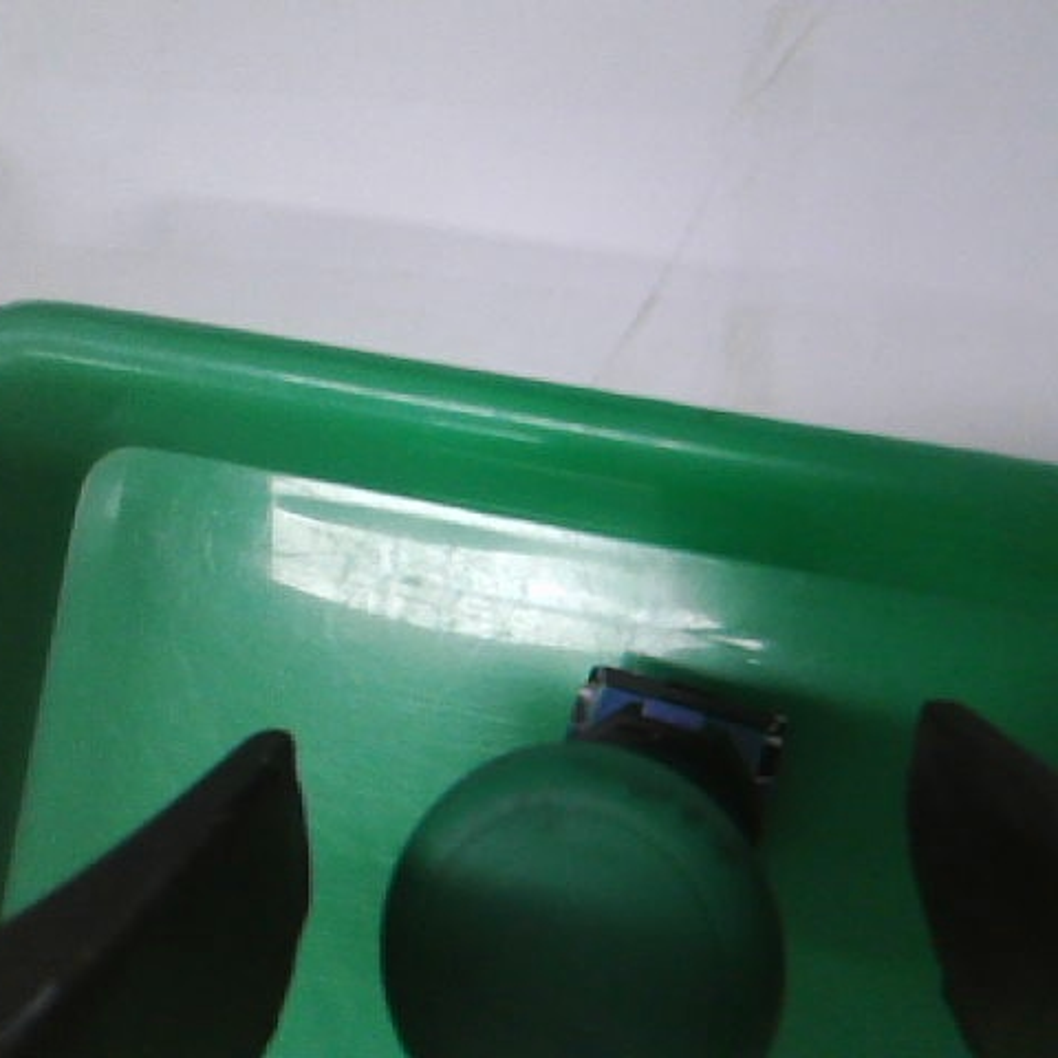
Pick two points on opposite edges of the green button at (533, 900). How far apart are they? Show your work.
Actual span ≈ 3.7 cm
Edges: (386, 900), (772, 900)
Span in pixels = 772 - 386 = 386 px
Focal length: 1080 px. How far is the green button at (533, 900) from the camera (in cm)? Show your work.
Depth = focal length × actual span / span in pixels = 1080 × 3.7 / 386 = 10.4 cm
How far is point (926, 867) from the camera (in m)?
0.113
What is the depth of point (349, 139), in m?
0.195
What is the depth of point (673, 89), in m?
0.185
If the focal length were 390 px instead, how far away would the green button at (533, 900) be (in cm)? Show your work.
Depth = focal length × actual span / span in pixels = 390 × 3.7 / 386 = 3.7 cm
